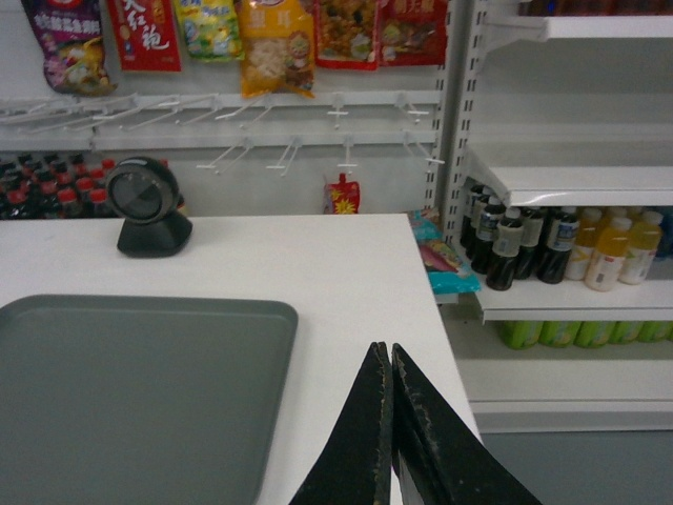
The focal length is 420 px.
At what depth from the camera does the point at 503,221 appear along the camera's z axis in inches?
37.95

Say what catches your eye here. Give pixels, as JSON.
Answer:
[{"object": "white shelf", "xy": [568, 175]}, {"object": "counter", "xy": [359, 274]}]

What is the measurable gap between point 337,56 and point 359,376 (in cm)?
99.6

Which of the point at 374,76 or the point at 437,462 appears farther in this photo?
the point at 374,76

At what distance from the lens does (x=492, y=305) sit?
3.227 feet

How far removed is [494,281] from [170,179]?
0.767 meters

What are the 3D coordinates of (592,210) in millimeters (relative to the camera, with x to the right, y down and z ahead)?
(587, -123, 992)

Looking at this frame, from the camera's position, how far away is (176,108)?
3.343 ft

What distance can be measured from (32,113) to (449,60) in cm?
101.5

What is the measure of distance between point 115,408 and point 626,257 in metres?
1.097

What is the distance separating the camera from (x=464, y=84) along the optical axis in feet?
3.369

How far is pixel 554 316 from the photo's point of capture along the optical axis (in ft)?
3.237

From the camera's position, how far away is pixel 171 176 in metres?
0.582

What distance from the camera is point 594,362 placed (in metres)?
1.170

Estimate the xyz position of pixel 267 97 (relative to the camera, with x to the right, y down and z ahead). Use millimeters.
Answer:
(-186, -397, 1004)

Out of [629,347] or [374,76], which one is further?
[629,347]

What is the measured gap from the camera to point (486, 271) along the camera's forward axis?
1.059 metres
